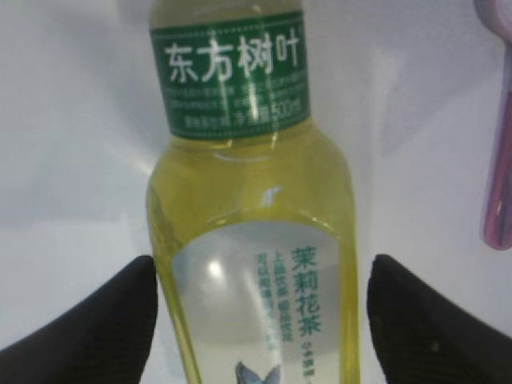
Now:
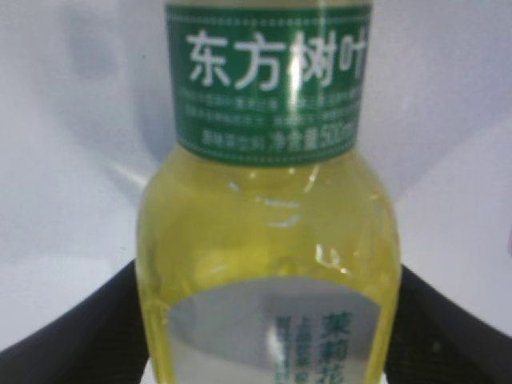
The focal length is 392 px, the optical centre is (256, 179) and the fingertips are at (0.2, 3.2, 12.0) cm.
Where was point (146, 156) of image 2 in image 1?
[149, 151]
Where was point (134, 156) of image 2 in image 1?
[141, 148]
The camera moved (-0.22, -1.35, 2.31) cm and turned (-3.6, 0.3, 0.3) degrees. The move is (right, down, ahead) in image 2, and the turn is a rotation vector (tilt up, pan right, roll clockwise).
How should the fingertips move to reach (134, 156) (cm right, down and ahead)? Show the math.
Same point in image 1: (141, 148)
Lens distortion: small
Corrected for the turn = (141, 148) rotated by (3.6, -0.3, -0.3) degrees = (138, 124)
Disparity in y = 124 - 156 = -32 px
Pixels from centre = 124 - 179 = -55 px
Depth = (focal length * move down - pixels from centre * move ahead) / disparity = (392 * (-1.35) - (-55) * 2.31) / (-32) = (-529.2 - (-127.05)) / (-32) = -402.15 / (-32) = 12.6 cm
Right of the camera = (x - centre x) * depth / focal length = (134 - 256) * 12.6 / 392 = -3.9 cm
Down from the camera = (y - centre y) * depth / focal length = (156 - 179) * 12.6 / 392 = -0.7 cm
From the fingertips = (right, down, depth) - fingertips = (-3.9, -0.7, 12.6) - (0.2, 3.2, 12.0) = (-4.1, -3.9, 0.6) cm
Is that point where the fingertips would close? no
